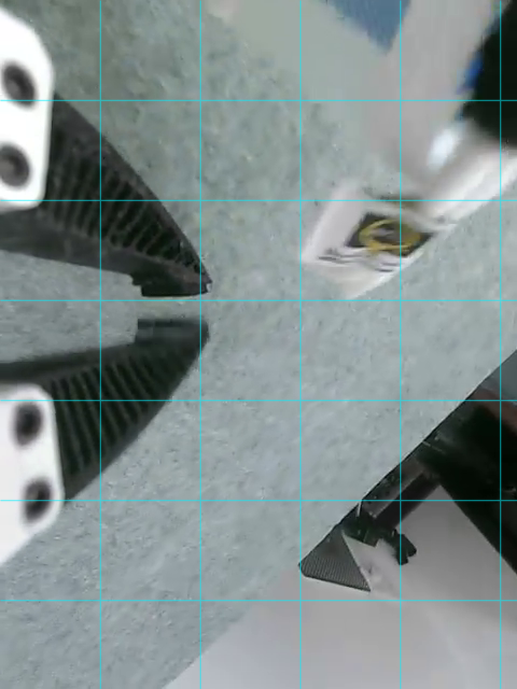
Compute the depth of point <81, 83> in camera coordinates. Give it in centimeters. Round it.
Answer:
24 centimeters
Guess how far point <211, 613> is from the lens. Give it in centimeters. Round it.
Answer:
50 centimeters
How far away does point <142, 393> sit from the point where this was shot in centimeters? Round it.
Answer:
11 centimeters
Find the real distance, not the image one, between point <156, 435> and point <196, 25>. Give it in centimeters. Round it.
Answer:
26 centimeters
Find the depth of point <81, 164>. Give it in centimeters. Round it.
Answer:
9 centimeters
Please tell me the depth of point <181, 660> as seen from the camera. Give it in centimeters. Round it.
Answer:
52 centimeters
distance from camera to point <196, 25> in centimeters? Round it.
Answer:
25 centimeters
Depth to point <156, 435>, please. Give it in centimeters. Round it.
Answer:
36 centimeters
